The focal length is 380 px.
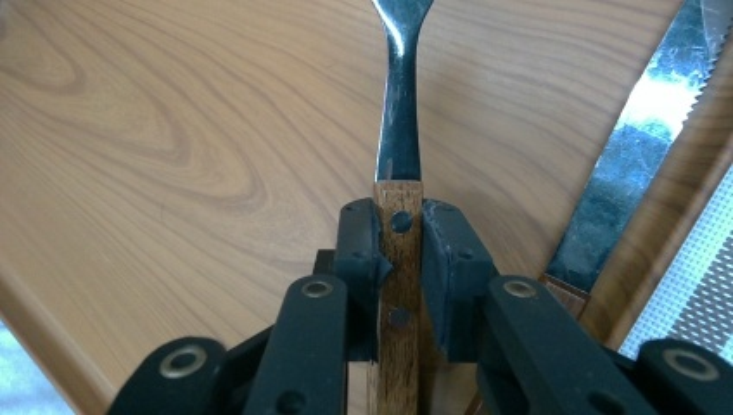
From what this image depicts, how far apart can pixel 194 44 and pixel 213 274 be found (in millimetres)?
108

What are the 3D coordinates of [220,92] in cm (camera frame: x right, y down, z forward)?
(-6.5, -5.1, 16.7)

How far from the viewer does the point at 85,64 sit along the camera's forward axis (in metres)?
0.20

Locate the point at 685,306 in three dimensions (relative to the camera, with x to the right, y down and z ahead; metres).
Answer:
(0.088, 0.028, 0.103)

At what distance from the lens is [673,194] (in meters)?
0.10

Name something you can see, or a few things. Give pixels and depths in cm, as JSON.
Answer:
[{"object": "fork", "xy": [398, 130], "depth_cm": 9.0}, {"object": "knife", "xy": [637, 163], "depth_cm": 10.5}]

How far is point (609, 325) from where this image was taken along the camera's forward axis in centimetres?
10.4

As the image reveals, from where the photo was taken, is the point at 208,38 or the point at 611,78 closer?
the point at 611,78

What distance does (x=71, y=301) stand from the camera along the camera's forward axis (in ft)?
0.62

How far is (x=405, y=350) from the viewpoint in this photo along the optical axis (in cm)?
8.9

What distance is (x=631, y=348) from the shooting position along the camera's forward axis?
0.345ft

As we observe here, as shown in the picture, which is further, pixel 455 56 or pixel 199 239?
pixel 199 239

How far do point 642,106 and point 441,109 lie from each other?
58 mm

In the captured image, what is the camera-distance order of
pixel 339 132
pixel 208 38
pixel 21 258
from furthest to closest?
pixel 21 258
pixel 208 38
pixel 339 132

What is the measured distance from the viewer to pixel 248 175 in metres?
0.16

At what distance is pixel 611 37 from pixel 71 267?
0.829 ft

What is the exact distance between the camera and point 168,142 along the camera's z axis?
0.17 m

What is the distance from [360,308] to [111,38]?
0.21 m
